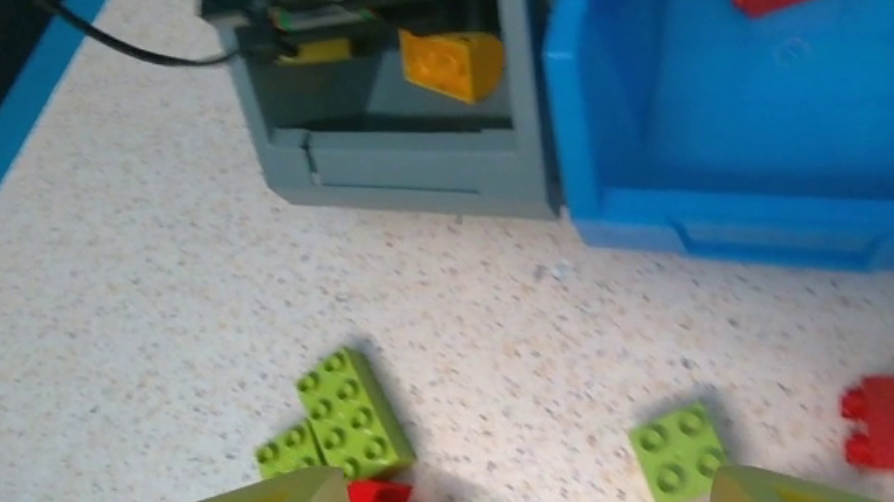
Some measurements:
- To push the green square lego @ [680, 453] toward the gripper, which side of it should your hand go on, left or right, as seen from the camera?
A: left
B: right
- B: right
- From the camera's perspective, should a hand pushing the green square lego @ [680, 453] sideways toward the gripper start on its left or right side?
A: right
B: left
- A: right
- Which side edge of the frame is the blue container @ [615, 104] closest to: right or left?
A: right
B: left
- A: right
